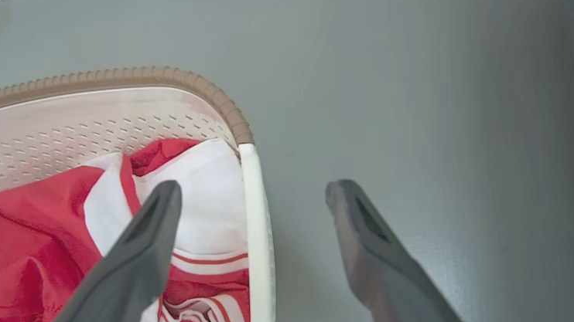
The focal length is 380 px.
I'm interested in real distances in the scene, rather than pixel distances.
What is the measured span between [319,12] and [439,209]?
0.670 ft

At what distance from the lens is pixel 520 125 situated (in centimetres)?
31.4

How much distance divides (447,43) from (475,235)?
0.16 meters

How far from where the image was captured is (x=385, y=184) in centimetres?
32.0

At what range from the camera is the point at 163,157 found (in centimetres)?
30.0

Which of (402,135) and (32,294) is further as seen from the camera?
(402,135)

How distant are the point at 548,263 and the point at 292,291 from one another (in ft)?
0.62

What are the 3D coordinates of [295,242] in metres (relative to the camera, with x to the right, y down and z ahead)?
(0.007, 0.067, 0.319)

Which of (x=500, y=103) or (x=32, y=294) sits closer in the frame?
(x=32, y=294)

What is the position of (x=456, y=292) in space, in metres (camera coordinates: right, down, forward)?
(0.126, 0.098, 0.296)

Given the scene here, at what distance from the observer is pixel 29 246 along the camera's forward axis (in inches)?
10.44

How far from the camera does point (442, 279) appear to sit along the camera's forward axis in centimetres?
30.0

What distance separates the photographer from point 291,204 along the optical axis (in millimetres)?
326

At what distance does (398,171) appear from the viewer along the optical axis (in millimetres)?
322

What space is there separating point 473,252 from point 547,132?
10.8cm

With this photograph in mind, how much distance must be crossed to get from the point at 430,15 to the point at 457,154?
126 millimetres

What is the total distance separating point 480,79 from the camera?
328 mm

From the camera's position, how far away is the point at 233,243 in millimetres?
265

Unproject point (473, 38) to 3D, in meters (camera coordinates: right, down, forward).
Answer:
(0.156, -0.103, 0.336)

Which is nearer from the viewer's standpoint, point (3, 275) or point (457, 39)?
point (3, 275)

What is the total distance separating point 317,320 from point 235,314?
0.256 ft
